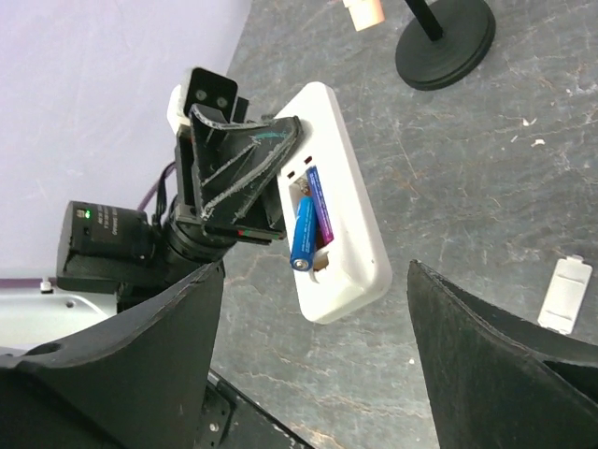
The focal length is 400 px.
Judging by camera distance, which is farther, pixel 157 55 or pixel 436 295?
pixel 157 55

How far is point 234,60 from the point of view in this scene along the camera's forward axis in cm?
79.4

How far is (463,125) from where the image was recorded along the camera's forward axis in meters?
0.410

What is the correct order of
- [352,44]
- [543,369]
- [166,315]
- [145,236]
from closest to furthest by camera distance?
[543,369], [166,315], [145,236], [352,44]

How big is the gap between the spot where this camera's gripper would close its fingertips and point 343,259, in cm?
3.0

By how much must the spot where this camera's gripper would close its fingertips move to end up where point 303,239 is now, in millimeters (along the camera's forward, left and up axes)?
(40, 3, 10)

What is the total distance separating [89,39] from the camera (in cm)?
70.0

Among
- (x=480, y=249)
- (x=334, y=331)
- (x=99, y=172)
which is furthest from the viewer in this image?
(x=99, y=172)

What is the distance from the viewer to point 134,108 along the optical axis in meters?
0.764

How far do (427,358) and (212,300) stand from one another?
2.79 inches

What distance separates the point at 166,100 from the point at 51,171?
0.800 feet

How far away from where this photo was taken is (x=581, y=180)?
32.1 cm

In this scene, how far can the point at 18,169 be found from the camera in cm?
66.4

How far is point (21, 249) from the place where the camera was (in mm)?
684

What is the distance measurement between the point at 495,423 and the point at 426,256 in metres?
0.334

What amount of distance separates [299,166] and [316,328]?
0.964 ft

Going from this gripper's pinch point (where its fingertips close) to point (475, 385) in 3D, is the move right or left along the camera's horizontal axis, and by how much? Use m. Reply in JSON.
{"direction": "right", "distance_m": 0.032}

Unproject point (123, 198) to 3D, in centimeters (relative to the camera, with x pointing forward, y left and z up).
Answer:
(77.9, 33.1, 4.9)

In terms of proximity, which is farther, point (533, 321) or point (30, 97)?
point (30, 97)

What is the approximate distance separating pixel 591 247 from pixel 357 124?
30.0 centimetres

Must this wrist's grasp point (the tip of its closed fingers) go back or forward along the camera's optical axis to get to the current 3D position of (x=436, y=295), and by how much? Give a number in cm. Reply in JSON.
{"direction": "back", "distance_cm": 3.8}

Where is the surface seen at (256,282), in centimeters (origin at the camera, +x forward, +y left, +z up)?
(55.7, 5.8, -8.0)

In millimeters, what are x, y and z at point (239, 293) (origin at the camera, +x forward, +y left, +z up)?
(576, 83, -97)

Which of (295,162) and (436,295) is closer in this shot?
(436,295)

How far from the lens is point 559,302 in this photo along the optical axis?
0.305 meters

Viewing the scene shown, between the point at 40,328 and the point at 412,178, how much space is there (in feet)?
1.212

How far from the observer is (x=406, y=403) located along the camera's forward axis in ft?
1.206
